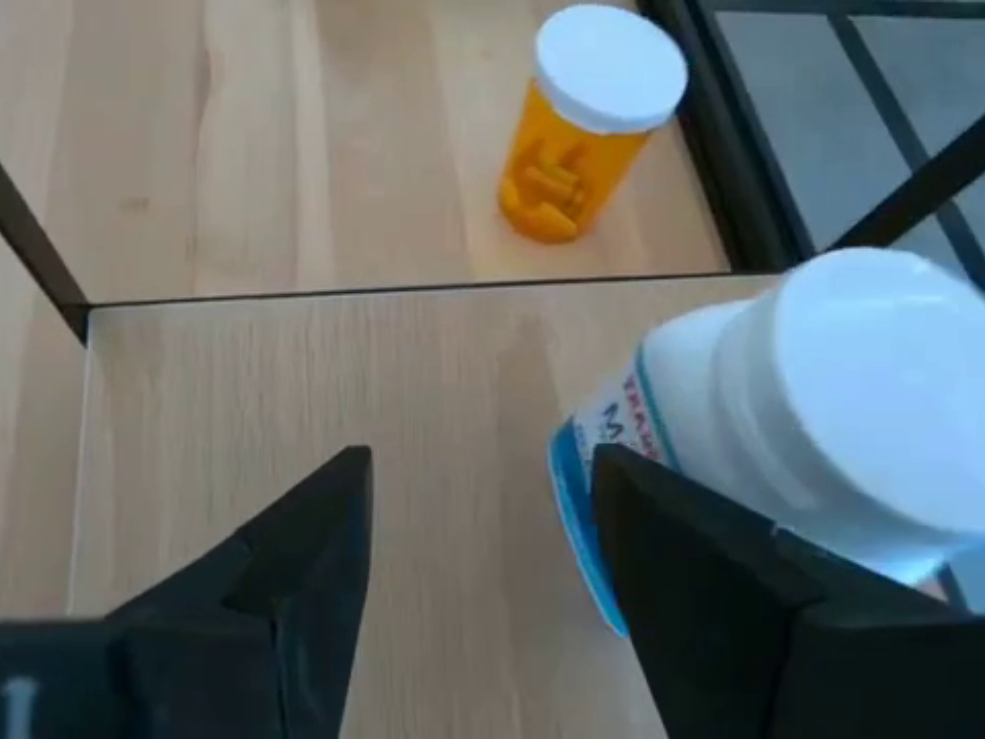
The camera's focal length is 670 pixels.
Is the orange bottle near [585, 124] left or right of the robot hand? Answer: right
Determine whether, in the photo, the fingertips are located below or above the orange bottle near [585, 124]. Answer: Below
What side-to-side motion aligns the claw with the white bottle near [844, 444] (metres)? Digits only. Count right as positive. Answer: +0.038
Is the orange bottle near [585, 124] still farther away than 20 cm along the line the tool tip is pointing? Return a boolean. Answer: False
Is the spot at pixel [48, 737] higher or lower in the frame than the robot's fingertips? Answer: Lower
